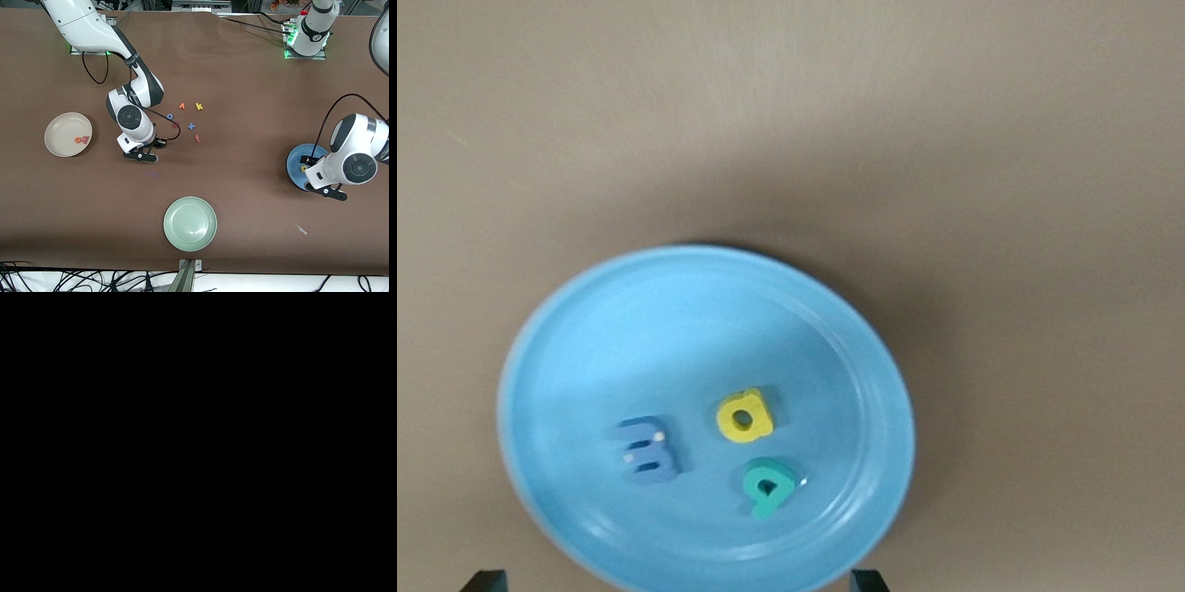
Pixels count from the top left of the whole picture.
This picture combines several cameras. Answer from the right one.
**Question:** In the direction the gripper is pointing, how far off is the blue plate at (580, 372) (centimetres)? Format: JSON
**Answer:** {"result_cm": 12.2}

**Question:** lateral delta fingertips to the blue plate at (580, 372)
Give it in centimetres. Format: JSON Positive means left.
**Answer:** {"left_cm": 5.7}

